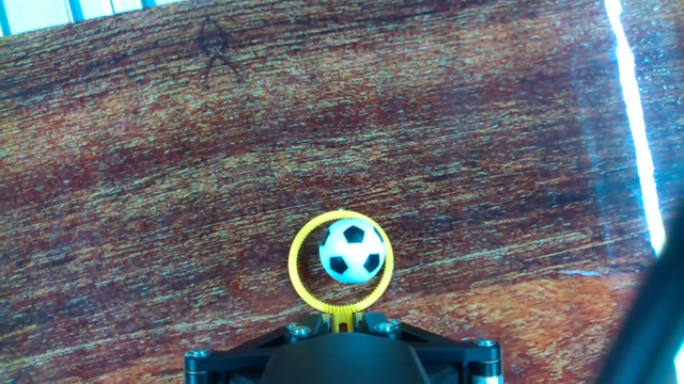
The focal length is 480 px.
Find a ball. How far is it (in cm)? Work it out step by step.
Location: (353, 244)
Opposite edges: (319, 250), (385, 250)
Span in the image = 385 - 319 = 66 px
Actual span ≈ 3.4 cm
Distance from the camera = focal length · actual span / span in the image = 480 · 3.4 / 66 = 24.7 cm
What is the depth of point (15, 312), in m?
0.262
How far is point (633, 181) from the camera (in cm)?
28.1
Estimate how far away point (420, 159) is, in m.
0.273
